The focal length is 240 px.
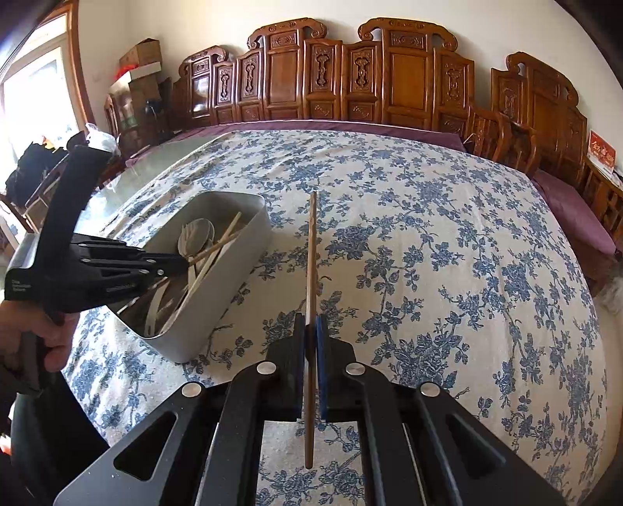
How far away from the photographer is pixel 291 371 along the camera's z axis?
0.079 meters

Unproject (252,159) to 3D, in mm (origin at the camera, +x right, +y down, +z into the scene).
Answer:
(-132, -240, 508)

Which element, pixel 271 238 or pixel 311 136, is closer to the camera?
pixel 271 238

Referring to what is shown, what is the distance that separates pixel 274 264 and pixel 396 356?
165 millimetres

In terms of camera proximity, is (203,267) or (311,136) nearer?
(203,267)

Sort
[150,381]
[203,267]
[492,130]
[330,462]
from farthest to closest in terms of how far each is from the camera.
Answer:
[492,130], [203,267], [150,381], [330,462]

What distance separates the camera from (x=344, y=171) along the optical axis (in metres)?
0.422

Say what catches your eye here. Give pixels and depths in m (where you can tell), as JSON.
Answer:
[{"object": "tray", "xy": [230, 288], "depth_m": 0.235}, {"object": "blue-flowered cloth", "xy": [428, 241], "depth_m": 0.280}, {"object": "light brown chopstick", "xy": [312, 249]}]

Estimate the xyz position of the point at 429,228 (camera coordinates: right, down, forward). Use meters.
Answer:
(0.163, -0.046, 0.296)

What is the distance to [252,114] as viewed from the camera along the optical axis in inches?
50.61

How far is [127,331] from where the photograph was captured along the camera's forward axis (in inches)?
8.58

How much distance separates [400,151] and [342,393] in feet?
1.799

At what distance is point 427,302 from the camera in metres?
0.220

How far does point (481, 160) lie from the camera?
47.4 centimetres

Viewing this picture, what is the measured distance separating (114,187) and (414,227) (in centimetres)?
88.5

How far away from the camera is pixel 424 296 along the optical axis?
226 millimetres

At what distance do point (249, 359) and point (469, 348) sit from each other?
0.206m

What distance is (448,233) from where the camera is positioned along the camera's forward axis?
28.8 centimetres
